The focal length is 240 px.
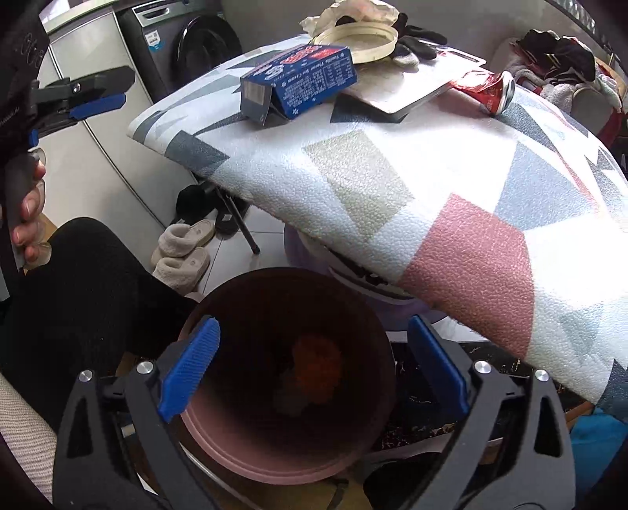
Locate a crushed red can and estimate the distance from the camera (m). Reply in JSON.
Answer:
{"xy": [489, 90], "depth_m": 0.152}

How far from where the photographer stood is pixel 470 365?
68 mm

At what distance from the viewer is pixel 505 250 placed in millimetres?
102

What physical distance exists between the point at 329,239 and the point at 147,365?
0.354 ft

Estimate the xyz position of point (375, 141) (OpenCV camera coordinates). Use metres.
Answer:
(0.044, -0.081, 0.160)

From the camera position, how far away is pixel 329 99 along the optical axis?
0.676ft

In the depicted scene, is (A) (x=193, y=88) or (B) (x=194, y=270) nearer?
(A) (x=193, y=88)

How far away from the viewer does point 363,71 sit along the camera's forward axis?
0.195 m

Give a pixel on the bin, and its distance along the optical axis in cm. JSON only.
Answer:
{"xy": [236, 451], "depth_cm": 20.0}

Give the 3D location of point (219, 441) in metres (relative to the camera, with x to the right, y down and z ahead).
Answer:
(-0.112, 0.223, 0.203)

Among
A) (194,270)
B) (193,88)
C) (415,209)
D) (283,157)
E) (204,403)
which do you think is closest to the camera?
(415,209)

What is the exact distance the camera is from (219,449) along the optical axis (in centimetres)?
18.9

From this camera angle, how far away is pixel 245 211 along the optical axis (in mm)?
806

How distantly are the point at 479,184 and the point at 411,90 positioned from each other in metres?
0.108

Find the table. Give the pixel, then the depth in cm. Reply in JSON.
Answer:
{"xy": [451, 203], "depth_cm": 12.2}

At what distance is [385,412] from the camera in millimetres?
195

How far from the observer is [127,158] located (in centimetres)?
54.8

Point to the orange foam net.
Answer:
(317, 367)

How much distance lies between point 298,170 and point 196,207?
0.774 m

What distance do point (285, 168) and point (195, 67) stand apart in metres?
1.028
